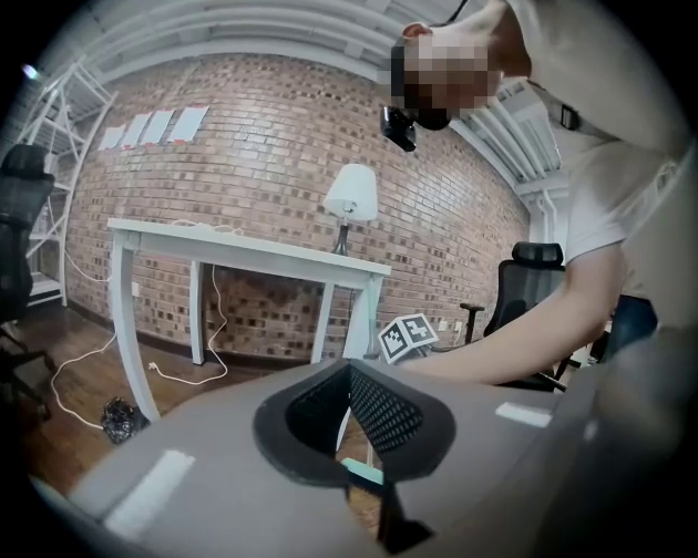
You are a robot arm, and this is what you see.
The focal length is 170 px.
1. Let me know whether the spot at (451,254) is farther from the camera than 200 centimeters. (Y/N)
N
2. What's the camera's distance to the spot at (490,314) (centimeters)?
168.5 centimeters
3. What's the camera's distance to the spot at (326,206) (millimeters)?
622 millimeters
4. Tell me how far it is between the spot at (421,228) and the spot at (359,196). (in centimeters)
82.6 centimeters
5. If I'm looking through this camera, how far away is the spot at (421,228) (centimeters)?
117.5 centimeters
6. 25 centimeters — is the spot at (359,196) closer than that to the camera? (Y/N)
N
